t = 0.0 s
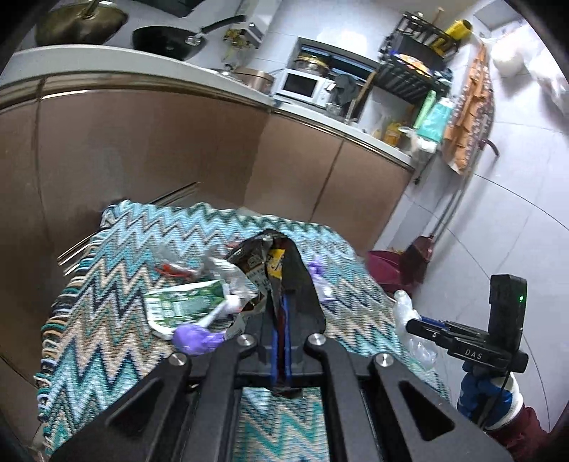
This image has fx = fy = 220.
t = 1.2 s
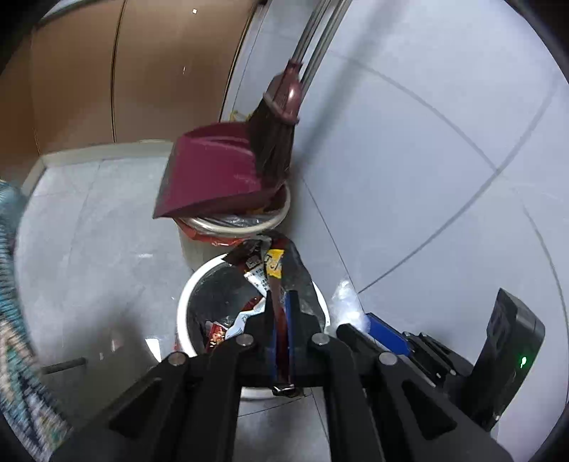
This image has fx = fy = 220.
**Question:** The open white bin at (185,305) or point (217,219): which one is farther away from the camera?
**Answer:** Point (217,219)

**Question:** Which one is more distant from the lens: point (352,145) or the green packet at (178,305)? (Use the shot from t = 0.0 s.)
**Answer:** Point (352,145)

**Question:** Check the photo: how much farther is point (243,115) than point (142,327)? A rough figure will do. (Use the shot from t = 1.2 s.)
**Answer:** 123 millimetres

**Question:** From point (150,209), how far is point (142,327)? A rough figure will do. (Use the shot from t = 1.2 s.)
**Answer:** 399 millimetres

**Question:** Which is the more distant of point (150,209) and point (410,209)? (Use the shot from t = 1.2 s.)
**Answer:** Point (150,209)

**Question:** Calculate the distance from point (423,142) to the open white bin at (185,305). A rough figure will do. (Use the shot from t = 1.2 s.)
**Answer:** 406 millimetres

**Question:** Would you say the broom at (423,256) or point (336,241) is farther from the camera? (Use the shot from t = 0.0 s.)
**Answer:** The broom at (423,256)

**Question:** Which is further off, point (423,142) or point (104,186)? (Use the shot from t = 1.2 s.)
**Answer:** Point (104,186)

